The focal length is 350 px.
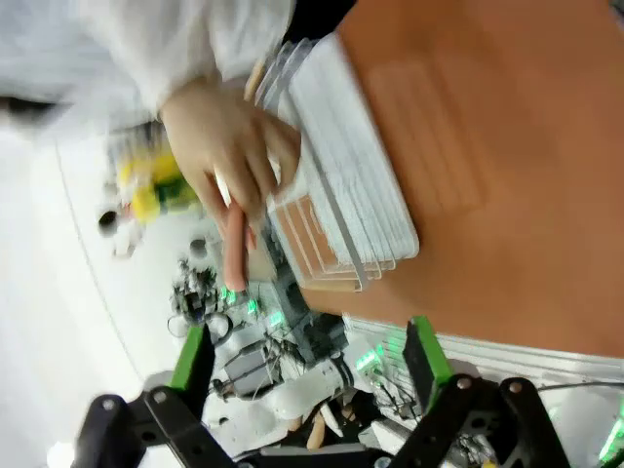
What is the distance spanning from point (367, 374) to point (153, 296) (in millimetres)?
3777

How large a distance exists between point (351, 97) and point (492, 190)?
0.309 metres

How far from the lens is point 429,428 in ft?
0.300

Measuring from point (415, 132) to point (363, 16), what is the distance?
0.699 feet

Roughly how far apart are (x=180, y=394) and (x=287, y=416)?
968 millimetres

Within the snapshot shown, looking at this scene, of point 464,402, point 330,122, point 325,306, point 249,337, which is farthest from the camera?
point 249,337

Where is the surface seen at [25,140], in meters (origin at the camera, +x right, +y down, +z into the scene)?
(-3.926, -1.377, 3.527)

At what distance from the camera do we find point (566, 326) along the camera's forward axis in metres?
0.366

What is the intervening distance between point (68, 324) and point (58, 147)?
2333 millimetres

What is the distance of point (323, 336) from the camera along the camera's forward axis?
7.445 feet

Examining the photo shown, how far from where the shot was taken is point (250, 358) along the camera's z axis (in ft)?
8.505

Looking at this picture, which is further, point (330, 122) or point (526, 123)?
point (330, 122)

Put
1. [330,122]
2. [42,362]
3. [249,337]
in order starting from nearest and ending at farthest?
1. [330,122]
2. [249,337]
3. [42,362]

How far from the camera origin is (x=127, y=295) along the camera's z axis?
3.975m

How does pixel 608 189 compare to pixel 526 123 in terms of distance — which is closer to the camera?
pixel 608 189

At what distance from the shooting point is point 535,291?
402 mm

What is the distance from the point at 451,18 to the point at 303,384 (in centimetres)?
100.3

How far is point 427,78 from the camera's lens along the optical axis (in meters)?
0.443

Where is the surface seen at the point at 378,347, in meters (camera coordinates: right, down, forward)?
(0.201, 0.323, 1.031)

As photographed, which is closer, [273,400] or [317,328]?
[273,400]

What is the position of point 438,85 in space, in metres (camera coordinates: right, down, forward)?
(0.172, -0.215, 0.432)

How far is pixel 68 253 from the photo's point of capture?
370.5 centimetres

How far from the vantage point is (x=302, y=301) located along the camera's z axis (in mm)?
2226
